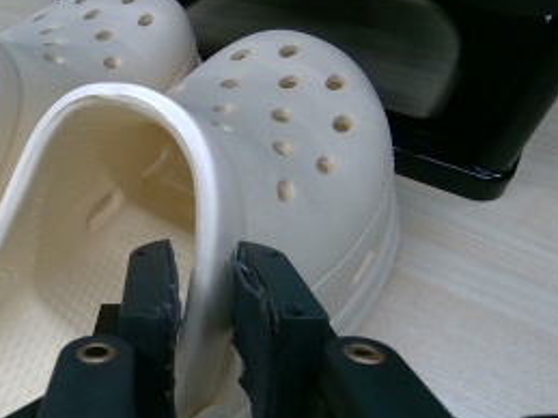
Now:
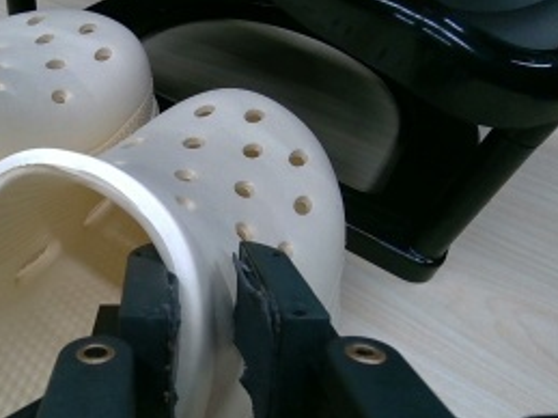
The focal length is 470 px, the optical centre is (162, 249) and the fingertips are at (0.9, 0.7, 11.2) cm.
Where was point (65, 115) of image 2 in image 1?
[116, 78]
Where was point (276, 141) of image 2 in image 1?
[312, 69]
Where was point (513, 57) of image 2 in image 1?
out of view
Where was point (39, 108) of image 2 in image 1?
[94, 75]
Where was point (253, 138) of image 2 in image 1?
[288, 71]
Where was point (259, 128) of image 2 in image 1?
[294, 61]
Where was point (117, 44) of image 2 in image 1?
[158, 8]
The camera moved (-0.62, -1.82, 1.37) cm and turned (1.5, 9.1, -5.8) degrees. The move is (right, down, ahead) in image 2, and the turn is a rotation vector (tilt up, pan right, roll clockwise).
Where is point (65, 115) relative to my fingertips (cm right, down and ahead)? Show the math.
Same point in image 1: (116, 78)
Lens distortion: small
Without the rotation = (116, 78) rotated by (-1.5, -9.1, 5.8) degrees = (57, 80)
Disparity in y = 80 - 115 = -35 px
Pixels from centre = 80 - 249 = -169 px
Depth = (focal length * move down - pixels from centre * move ahead) / disparity = (470 * (-1.82) - (-169) * 1.37) / (-35) = (-855.4 - (-231.53)) / (-35) = -623.87 / (-35) = 17.8 cm
Right of the camera = (x - centre x) * depth / focal length = (65 - 162) * 17.8 / 470 = -3.7 cm
Down from the camera = (y - centre y) * depth / focal length = (115 - 249) * 17.8 / 470 = -5.1 cm
Offset = (right, down, depth) - fingertips = (-3.7, -5.1, 17.8) - (0.9, 0.7, 11.2) = (-4.6, -5.8, 6.6) cm
Between the fingers? no
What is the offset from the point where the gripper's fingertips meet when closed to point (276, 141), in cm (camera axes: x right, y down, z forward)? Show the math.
Same point in image 1: (312, 69)
Lens distortion: small
Without the rotation = (312, 69) rotated by (-1.5, -9.1, 5.8) degrees = (248, 101)
Disparity in y = 101 - 141 = -40 px
Pixels from centre = 101 - 249 = -148 px
Depth = (focal length * move down - pixels from centre * move ahead) / disparity = (470 * (-1.82) - (-148) * 1.37) / (-40) = (-855.4 - (-202.76)) / (-40) = -652.64 / (-40) = 16.3 cm
Right of the camera = (x - centre x) * depth / focal length = (276 - 162) * 16.3 / 470 = 4.0 cm
Down from the camera = (y - centre y) * depth / focal length = (141 - 249) * 16.3 / 470 = -3.7 cm
Offset = (right, down, depth) - fingertips = (4.0, -3.7, 16.3) - (0.9, 0.7, 11.2) = (3.1, -4.4, 5.1) cm
Between the fingers? no
